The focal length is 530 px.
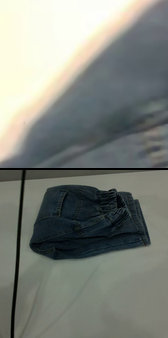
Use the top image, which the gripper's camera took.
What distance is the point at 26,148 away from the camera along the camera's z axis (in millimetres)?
351

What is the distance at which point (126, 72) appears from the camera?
33.9 cm

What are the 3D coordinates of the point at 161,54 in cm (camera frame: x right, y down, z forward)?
(4.8, -1.8, 33.5)

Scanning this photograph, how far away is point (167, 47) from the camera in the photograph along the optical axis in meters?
0.335

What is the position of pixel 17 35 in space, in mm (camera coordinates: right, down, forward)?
(-44, -32, 357)

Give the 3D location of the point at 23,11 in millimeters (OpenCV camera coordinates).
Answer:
(-40, -48, 357)

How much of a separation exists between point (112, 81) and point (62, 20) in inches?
2.09

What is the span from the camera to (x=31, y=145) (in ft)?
1.147

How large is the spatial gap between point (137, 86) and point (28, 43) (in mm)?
78

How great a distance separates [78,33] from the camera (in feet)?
1.154

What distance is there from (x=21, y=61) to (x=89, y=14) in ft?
0.179

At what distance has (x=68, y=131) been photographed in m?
0.344

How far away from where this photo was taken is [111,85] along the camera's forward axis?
34.0 centimetres

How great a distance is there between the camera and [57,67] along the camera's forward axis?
35.3 cm

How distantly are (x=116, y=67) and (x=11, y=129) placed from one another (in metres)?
0.081

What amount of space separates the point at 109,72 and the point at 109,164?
0.058m

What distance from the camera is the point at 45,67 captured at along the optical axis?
354 millimetres
